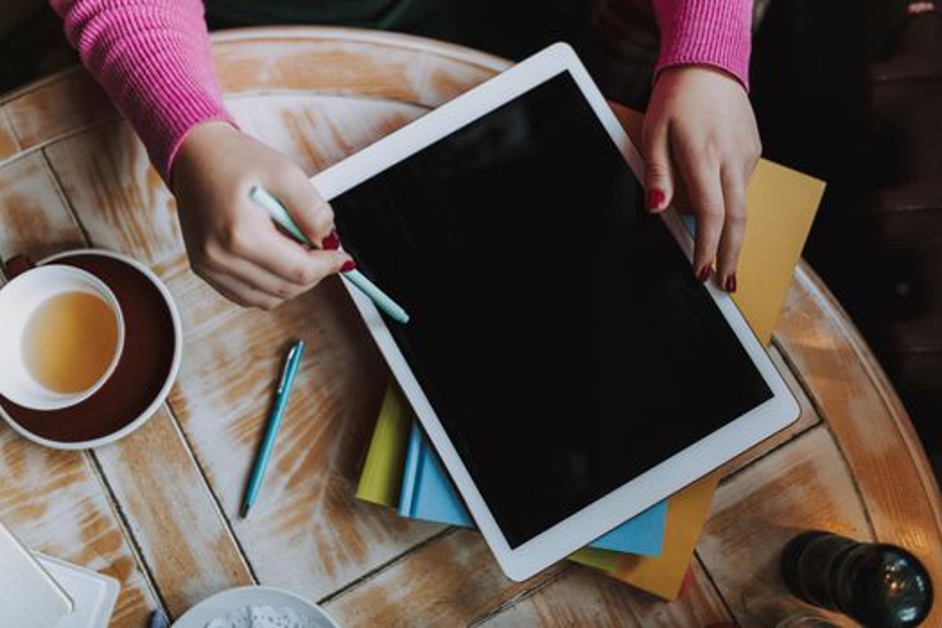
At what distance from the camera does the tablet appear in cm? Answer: I'd estimate 88.8 cm.
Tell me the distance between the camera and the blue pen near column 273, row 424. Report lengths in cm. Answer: I'd estimate 90.2 cm.
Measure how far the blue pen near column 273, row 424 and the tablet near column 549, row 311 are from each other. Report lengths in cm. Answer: ~21.4 cm
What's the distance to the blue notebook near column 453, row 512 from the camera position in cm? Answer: Roughly 87.9 cm from the viewpoint.
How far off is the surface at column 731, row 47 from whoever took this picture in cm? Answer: That's 92.5 cm.
